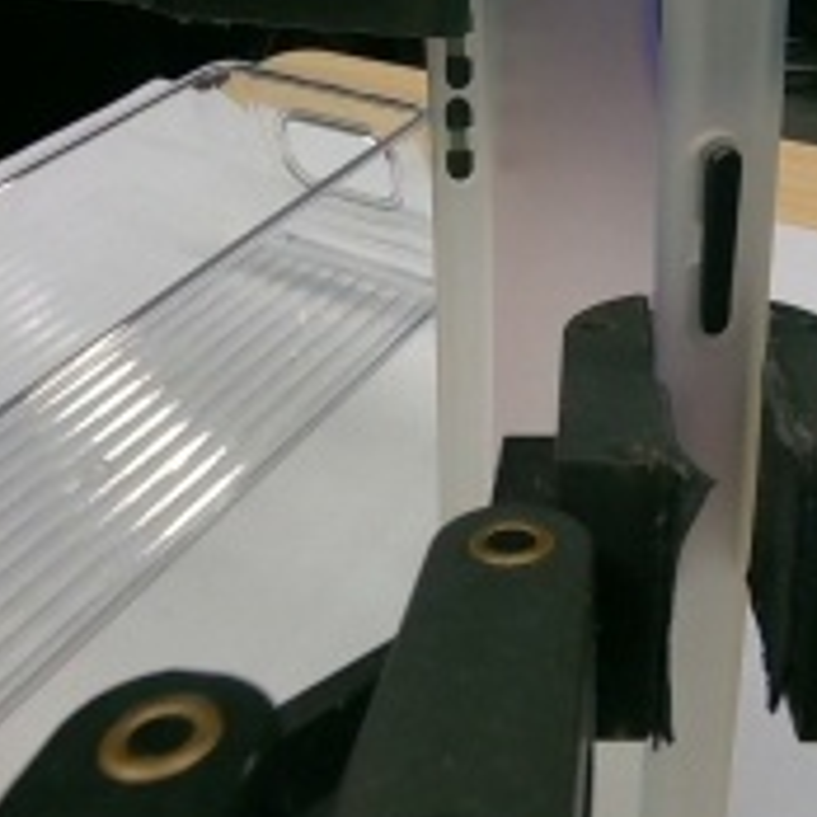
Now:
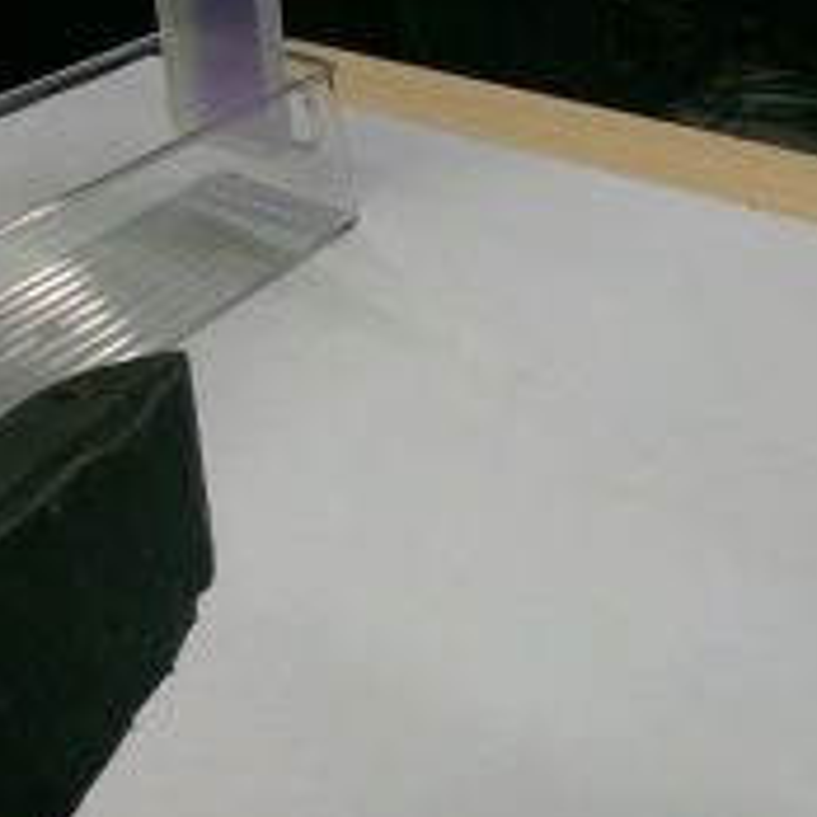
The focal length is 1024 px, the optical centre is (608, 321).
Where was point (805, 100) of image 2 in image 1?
[815, 68]
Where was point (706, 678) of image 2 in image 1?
out of view
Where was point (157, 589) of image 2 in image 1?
on the gripper
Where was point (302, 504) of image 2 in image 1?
hidden
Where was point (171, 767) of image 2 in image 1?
out of view
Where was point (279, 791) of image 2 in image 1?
out of view
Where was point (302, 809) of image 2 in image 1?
out of view
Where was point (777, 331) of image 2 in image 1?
out of view
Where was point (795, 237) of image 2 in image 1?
out of view
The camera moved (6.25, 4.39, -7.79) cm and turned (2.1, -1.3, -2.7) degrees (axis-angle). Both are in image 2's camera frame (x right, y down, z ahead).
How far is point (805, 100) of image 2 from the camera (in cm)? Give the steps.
Match in image 1: (815, 68)
Lens distortion: small
With the camera's turn undone = (815, 68) rotated by (-2.1, 1.3, 2.7) degrees = (848, 117)
Parallax in x = 848 - 805 = 43 px
Pixels from centre = 848 - 608 = 240 px
Depth = (focal length * move right - pixels from centre * move ahead) / parallax = (1024 * 6.25 - 240 * (-7.79)) / 43 = (6400 - (-1869.6)) / 43 = 8269.6 / 43 = 192.3 cm
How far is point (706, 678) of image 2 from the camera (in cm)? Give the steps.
Match in image 1: out of view, so can't triangulate
Depth ≈ 25.7 cm
